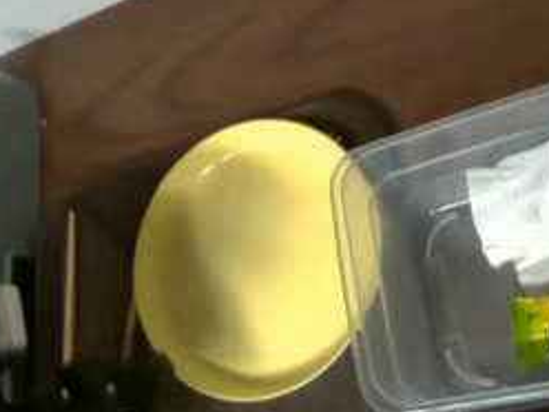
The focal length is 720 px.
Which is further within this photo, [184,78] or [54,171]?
[54,171]

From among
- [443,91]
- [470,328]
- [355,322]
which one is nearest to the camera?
[355,322]

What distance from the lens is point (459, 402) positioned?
35.3 cm

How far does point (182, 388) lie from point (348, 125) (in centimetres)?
21.3

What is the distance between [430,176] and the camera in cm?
39.2

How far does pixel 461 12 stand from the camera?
467 mm

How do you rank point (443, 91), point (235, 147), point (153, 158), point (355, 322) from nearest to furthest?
1. point (355, 322)
2. point (443, 91)
3. point (235, 147)
4. point (153, 158)

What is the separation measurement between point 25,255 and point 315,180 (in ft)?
0.83

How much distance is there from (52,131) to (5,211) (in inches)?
3.39

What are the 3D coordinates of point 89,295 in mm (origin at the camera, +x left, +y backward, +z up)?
(142, -558, -68)

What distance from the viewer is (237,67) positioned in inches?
21.44

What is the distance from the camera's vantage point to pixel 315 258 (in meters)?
0.47

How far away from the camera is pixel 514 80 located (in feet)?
1.44

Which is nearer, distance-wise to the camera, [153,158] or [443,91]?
[443,91]

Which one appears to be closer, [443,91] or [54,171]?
[443,91]

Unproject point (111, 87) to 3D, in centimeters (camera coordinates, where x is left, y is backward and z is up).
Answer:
(13.7, -60.3, 10.0)

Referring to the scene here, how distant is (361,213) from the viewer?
1.220 ft

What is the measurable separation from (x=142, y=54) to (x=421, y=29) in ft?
0.79

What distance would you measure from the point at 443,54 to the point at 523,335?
0.619ft

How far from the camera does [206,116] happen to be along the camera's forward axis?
547mm

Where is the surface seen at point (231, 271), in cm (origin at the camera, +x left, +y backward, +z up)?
(3.0, -50.2, -4.5)

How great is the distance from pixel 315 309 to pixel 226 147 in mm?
137

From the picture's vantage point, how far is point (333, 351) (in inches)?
17.67
